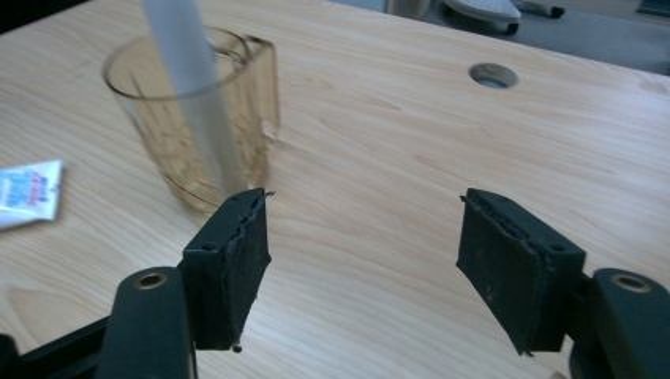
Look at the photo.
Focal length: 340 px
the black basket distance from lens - Can't see any black basket.
camera-to-cup distance - 18.6 cm.
